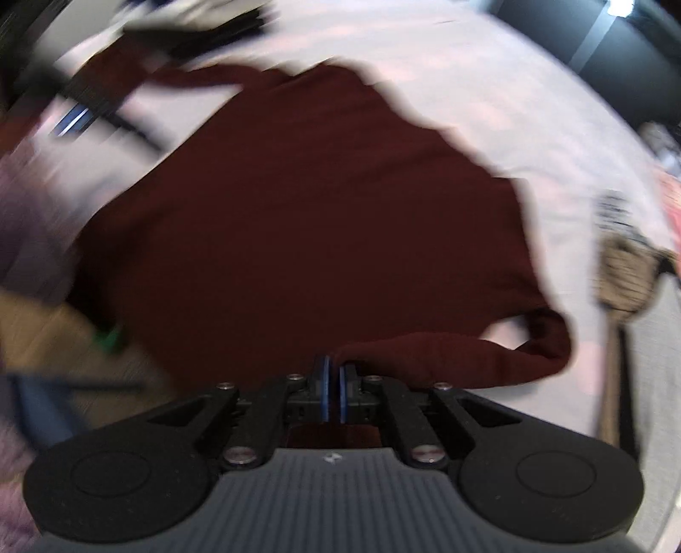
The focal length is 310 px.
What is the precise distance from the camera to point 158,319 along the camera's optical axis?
231mm

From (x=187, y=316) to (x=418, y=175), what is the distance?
0.274 metres

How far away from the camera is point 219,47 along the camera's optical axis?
405 millimetres

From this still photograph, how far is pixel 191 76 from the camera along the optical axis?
0.346 metres

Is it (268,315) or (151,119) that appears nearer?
(268,315)

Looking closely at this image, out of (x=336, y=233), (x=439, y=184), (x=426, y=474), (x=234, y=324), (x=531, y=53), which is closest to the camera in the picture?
(x=426, y=474)

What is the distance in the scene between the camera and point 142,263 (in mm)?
244

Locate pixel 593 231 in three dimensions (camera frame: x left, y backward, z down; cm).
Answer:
(-42.5, -39.3, -9.1)

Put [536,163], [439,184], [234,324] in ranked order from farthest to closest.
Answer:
[536,163] → [439,184] → [234,324]

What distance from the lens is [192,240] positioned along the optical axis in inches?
10.20

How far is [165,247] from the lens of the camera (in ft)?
0.825

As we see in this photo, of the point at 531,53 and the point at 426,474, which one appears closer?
the point at 426,474

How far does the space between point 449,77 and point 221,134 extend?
445 millimetres

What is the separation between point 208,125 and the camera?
0.315m

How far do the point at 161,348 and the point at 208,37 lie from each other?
47.8 cm

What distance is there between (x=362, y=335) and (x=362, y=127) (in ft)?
0.819

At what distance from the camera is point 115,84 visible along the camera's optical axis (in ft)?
1.022

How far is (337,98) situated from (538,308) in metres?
0.346

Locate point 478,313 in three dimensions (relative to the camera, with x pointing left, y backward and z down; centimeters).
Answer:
(-13.3, -27.9, 2.5)

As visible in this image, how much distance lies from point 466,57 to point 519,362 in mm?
711

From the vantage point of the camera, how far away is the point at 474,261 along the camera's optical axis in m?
0.297

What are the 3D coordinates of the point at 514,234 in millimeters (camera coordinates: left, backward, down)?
(-203, -319, -60)

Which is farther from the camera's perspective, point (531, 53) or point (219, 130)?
point (531, 53)
